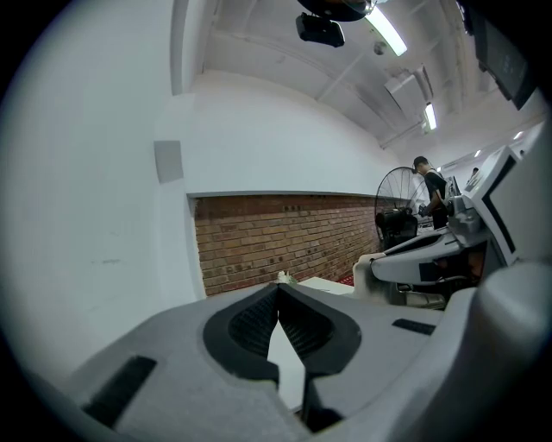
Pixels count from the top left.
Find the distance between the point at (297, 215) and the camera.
1.166 metres
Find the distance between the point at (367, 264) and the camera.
0.142 metres
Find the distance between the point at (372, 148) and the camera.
2.177 metres
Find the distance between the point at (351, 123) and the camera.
2.014 metres
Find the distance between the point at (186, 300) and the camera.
0.528 metres
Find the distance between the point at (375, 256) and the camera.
0.139 metres
